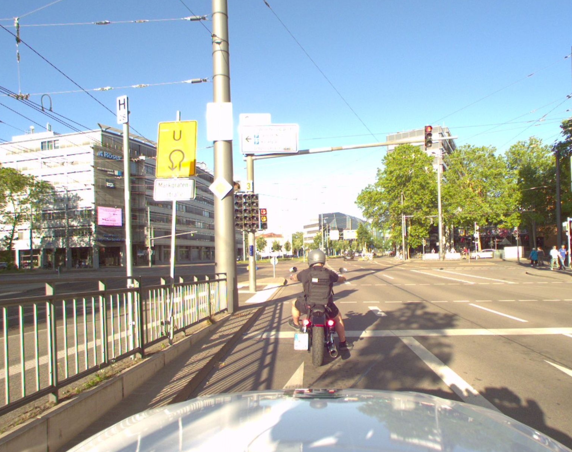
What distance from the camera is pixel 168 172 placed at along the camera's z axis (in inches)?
221

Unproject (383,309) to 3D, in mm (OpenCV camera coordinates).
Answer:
(2635, 2211, 9465)

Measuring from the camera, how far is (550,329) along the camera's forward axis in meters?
6.55

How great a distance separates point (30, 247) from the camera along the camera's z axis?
234 ft

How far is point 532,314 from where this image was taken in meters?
7.99

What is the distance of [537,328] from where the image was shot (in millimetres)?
6642

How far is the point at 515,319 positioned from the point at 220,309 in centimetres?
651

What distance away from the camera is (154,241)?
7676 cm

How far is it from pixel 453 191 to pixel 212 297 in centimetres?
6111

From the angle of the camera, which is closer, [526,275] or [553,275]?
[553,275]

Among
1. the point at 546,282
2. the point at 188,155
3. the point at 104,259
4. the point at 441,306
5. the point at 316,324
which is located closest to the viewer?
the point at 316,324

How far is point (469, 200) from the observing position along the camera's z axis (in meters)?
57.4

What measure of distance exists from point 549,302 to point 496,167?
200ft

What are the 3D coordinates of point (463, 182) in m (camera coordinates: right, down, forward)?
(33.12, -7.96, 66.16)

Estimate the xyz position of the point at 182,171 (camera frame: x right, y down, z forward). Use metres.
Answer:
(-1.52, -0.79, 5.58)

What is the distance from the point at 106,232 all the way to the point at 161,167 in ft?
230

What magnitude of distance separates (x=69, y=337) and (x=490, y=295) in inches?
487

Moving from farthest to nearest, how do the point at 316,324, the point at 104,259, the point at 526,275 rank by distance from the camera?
the point at 104,259 > the point at 526,275 > the point at 316,324

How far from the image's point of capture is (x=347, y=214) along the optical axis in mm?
37292

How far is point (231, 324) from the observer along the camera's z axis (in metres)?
7.13

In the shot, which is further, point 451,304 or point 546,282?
point 546,282

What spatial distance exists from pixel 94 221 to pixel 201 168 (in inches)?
2713

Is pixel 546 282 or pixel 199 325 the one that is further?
pixel 546 282
